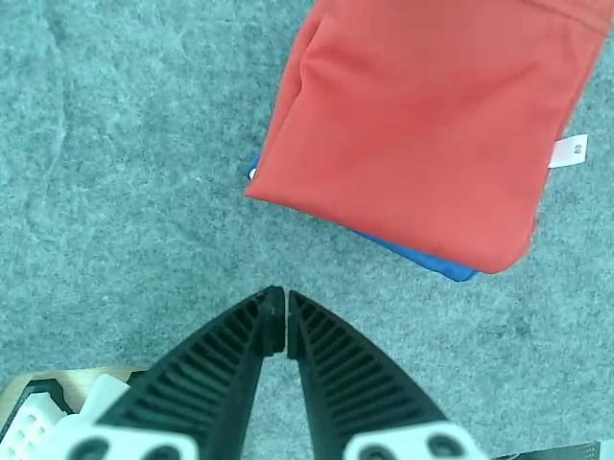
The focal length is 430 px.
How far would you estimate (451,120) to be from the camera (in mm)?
232

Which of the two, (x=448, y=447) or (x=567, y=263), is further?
(x=567, y=263)

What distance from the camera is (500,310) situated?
315mm

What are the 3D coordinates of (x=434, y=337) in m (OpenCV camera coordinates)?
(0.083, 0.076, 0.306)

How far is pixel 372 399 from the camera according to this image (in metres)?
0.089

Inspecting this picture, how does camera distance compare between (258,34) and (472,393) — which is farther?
(472,393)

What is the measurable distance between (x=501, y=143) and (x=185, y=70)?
0.177 m

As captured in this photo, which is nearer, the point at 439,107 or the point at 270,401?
the point at 439,107

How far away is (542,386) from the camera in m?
0.335

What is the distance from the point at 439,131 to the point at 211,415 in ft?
0.631

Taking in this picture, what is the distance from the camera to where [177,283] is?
0.258 meters

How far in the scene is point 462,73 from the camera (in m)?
0.234

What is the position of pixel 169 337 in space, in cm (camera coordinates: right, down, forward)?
(-8.9, 6.5, 26.2)

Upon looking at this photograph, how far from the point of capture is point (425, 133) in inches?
9.08

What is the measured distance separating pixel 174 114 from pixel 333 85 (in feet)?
0.300

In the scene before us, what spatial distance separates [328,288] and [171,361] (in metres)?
0.189

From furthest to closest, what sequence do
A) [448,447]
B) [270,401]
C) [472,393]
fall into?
[472,393], [270,401], [448,447]

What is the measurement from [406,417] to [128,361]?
0.220m

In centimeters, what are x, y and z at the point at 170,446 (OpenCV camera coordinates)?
(-2.4, 3.5, 7.1)

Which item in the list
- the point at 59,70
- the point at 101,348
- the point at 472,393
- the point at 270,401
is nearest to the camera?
the point at 59,70

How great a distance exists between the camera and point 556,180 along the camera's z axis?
31.0 cm

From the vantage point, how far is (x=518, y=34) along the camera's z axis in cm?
24.2

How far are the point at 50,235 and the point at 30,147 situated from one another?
48 millimetres
